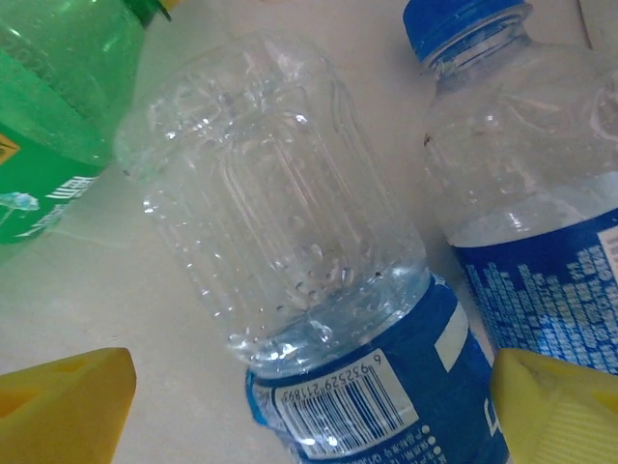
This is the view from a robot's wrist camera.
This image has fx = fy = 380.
A curtain drawn sideways across the camera's view hides the blue-capped bottle seen at column 522, row 137 sooner than the green bottle seen at column 70, row 52. Was it drawn from the right or left?
right
After a horizontal mirror of the image, is the green bottle seen at column 70, row 52 found to the right or left of the blue-capped bottle seen at column 522, row 137?
right
